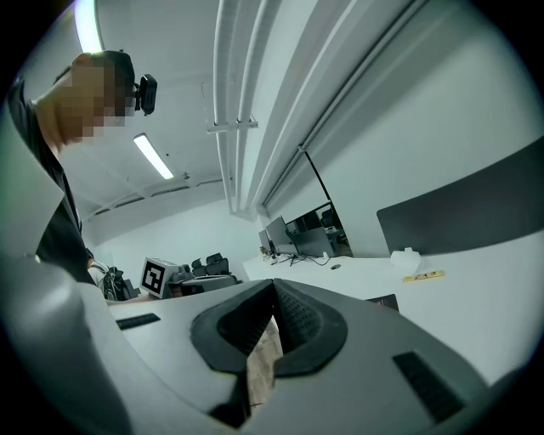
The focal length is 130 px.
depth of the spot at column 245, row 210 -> The spot at column 245, row 210 lies at roughly 12 ft from the camera.
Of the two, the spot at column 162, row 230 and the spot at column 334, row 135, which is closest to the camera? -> Comparing the spot at column 162, row 230 and the spot at column 334, row 135, the smaller distance from the camera belongs to the spot at column 334, row 135.
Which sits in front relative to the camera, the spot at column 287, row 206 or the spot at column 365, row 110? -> Comparing how far the spot at column 287, row 206 and the spot at column 365, row 110 are from the camera, the nearer is the spot at column 365, row 110.
